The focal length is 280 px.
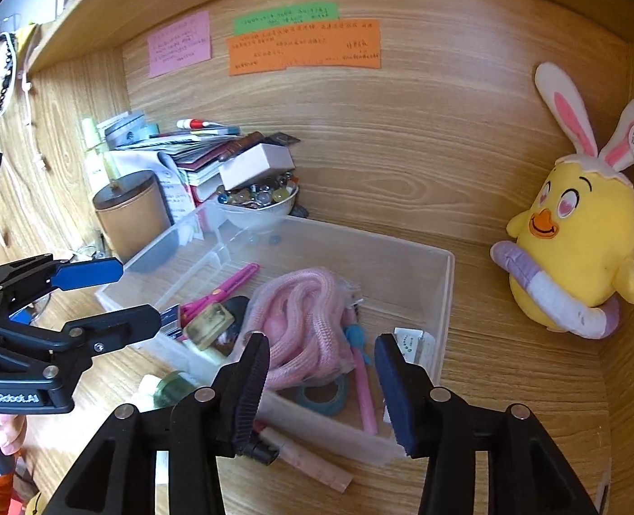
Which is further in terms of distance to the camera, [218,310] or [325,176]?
[325,176]

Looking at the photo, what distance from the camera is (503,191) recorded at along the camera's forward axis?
0.929 ft

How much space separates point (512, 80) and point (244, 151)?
0.327 m

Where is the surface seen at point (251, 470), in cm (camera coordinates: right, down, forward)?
(-4.5, 14.5, 14.6)

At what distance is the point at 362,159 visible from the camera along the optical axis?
13.30 inches

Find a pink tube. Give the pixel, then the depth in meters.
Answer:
(307, 464), 0.141 meters

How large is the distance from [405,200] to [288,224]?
172 millimetres

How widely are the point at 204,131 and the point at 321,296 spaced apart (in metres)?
0.283

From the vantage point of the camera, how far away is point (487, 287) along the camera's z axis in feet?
0.896

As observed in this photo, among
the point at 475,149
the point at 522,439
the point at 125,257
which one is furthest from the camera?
the point at 125,257

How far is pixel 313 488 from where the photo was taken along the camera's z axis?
0.447 ft

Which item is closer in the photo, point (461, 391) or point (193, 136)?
point (461, 391)

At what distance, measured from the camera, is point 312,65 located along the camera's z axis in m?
0.284

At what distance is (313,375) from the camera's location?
157mm

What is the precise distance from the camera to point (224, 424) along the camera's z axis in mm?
63

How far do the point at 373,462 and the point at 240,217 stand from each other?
0.250 metres

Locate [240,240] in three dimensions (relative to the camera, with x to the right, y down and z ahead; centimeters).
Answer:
(-8.4, -1.9, 30.2)

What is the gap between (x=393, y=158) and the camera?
0.321m
